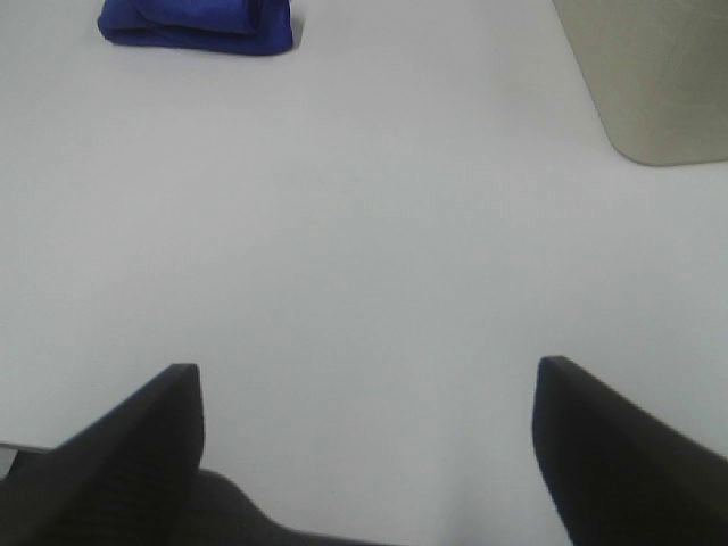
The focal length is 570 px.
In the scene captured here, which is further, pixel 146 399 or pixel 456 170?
pixel 456 170

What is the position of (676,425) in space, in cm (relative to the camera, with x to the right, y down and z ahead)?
(17.8, 9.9, 32.9)

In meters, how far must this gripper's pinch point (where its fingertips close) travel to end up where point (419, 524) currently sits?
0.227

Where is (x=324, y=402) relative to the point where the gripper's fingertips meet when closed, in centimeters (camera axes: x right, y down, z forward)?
(-2.4, 6.0, 22.8)

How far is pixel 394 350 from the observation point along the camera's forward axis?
0.363 metres

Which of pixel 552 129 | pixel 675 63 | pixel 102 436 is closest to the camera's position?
pixel 102 436

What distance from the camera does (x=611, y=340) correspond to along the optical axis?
0.358 metres

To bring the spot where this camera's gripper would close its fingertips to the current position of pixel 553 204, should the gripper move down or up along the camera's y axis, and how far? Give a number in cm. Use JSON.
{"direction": "up", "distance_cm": 6.7}

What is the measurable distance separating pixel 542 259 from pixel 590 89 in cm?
16.1

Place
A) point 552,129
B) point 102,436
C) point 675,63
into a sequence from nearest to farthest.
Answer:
1. point 102,436
2. point 675,63
3. point 552,129

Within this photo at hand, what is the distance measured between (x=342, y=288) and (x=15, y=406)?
214 millimetres

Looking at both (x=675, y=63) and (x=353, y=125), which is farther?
(x=353, y=125)

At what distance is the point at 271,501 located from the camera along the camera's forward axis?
321 mm

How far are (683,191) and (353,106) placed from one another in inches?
10.00

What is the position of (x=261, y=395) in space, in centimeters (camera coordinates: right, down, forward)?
(-6.4, 8.8, 35.2)

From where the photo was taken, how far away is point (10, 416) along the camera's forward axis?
351 mm

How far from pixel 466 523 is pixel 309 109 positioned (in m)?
0.322

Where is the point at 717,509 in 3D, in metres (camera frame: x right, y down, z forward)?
(0.041, 0.030, 0.066)

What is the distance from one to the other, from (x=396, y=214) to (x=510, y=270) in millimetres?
89

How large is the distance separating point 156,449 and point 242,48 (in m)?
0.457

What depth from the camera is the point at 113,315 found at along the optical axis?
382mm

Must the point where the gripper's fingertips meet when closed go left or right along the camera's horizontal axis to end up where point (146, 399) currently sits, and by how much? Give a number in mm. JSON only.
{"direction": "left", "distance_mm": 38}

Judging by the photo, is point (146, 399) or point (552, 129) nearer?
point (146, 399)

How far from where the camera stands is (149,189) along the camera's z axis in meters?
0.432

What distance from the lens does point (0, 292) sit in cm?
39.3

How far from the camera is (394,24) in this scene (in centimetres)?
51.2

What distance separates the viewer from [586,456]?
0.097 m
